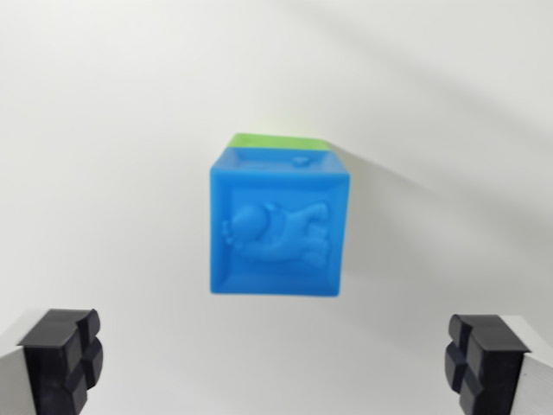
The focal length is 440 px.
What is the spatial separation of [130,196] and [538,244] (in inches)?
10.30

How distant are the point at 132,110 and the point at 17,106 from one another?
0.067 meters

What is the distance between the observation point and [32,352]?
0.089m

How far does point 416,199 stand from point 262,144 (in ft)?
0.350

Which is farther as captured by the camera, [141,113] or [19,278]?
[19,278]

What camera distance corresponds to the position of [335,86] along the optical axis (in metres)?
0.256

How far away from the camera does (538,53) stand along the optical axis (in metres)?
0.252

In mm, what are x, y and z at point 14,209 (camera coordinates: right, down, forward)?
(-169, 0, 276)

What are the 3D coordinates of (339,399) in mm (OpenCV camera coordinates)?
(40, 138, 317)

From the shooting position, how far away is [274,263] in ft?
0.585

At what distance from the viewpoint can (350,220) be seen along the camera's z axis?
0.279 m

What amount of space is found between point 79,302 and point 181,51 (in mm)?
176

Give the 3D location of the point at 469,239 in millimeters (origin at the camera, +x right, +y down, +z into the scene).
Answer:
(120, 19, 283)

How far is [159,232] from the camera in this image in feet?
0.922

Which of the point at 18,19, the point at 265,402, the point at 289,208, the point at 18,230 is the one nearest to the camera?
the point at 289,208

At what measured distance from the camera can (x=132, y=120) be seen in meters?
0.261

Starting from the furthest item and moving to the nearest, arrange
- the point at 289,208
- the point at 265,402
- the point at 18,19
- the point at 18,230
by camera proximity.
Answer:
the point at 265,402
the point at 18,230
the point at 18,19
the point at 289,208

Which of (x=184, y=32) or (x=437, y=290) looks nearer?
(x=184, y=32)

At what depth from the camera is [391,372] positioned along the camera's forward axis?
310mm

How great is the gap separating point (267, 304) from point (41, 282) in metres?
0.149

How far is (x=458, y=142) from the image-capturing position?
0.266 metres

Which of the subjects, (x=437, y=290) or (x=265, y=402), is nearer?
(x=437, y=290)

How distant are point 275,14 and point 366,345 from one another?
22.1 centimetres
